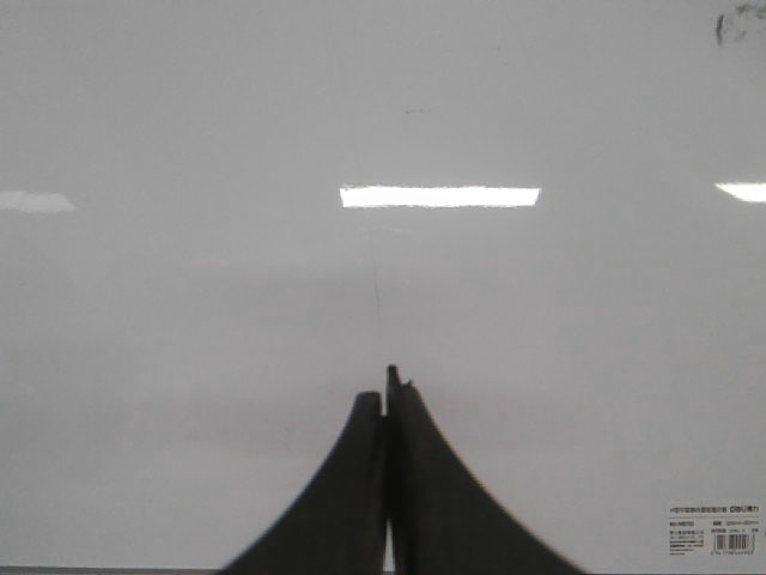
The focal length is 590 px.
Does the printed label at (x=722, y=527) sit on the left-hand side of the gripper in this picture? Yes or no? no
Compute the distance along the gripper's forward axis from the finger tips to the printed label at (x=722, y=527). That'd be 6.1 in.
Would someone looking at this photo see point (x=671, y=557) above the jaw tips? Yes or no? No.
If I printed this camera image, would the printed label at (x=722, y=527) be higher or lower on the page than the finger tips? In the camera image, the printed label at (x=722, y=527) appears lower than the finger tips.
